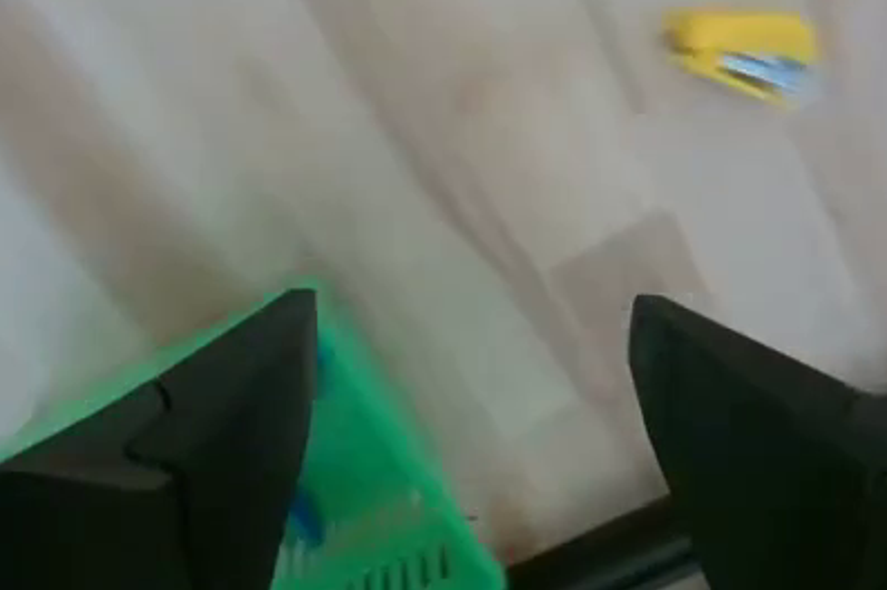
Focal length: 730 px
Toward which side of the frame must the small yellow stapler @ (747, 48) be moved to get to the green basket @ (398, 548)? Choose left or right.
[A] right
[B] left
B
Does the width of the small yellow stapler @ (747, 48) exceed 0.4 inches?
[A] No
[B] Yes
B
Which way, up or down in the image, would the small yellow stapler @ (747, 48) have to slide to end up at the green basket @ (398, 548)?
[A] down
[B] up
A
